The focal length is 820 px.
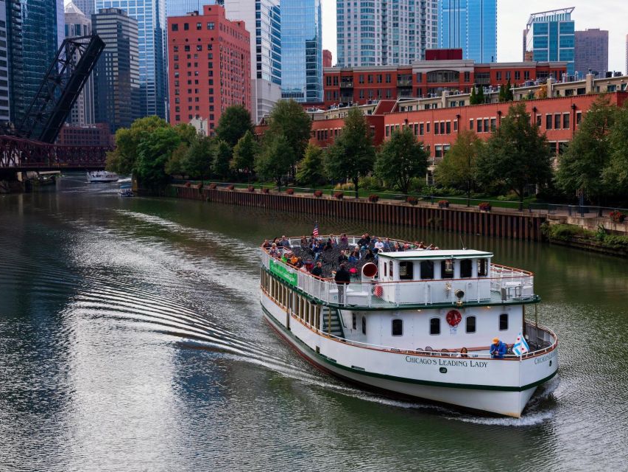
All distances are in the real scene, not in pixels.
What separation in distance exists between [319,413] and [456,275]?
5.48 meters

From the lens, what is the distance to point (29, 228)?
66986mm

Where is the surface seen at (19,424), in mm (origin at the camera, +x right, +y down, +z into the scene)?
(-7743, 4946, 21599)

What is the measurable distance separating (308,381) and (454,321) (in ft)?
15.8

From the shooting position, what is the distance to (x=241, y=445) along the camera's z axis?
20.0 meters

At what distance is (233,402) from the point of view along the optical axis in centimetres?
2280

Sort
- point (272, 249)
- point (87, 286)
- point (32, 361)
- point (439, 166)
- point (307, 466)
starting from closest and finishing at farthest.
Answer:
point (307, 466) → point (32, 361) → point (272, 249) → point (87, 286) → point (439, 166)

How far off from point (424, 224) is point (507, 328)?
135 ft

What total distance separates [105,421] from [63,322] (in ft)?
38.6

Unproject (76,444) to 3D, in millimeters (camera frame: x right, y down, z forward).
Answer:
(-5875, 5155, 20341)

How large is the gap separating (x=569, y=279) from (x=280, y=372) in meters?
20.5

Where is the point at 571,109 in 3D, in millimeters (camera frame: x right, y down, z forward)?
(19943, -9772, 63034)

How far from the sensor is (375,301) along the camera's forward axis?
23136mm

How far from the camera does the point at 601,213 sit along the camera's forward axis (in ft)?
169

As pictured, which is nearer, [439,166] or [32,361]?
[32,361]

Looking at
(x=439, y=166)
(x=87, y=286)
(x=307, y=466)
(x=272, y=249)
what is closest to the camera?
(x=307, y=466)

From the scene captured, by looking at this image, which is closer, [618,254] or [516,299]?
[516,299]

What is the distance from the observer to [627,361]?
26047 millimetres

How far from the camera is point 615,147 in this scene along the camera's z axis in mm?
51389

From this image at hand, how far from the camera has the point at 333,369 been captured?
2401cm

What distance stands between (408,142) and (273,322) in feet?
148

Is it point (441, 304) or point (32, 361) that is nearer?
point (441, 304)

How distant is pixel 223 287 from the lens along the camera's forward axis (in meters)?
39.5
